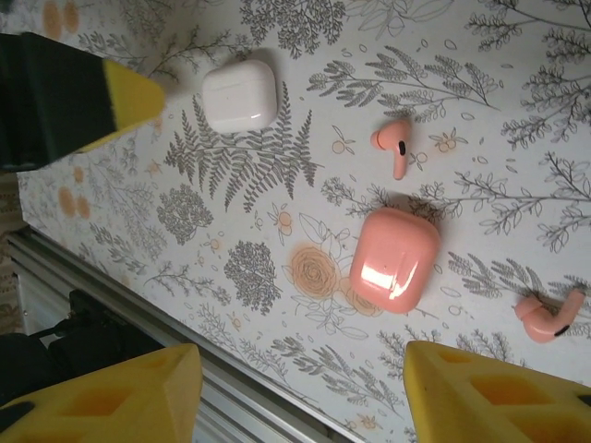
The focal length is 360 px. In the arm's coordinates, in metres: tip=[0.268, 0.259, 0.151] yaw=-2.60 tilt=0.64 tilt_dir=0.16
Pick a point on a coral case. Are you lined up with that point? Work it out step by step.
Coral case: at (394, 257)
Where the gripper would land if lowered vertically: (429, 247)
Gap right in the picture ≈ -0.018 m
Gap up in the picture ≈ -0.008 m
Picture right, in the arm's axes = (cos(yaw), sin(yaw)) = (cos(-2.60), sin(-2.60)) = (-0.857, -0.516)
Picture up, in the arm's axes = (-sin(yaw), cos(yaw)) = (0.516, -0.857)
Move = gap right × picture right + gap up × picture up = -0.018 × (-0.857, -0.516) + (-0.008) × (0.516, -0.857) = (0.011, 0.016) m
New position = tip + move = (0.268, 0.259) + (0.011, 0.016) = (0.279, 0.275) m
Length of the move = √(0.011² + 0.016²) = 0.019 m
Lined up (within 0.02 m)? 0.019 < 0.02, so yes
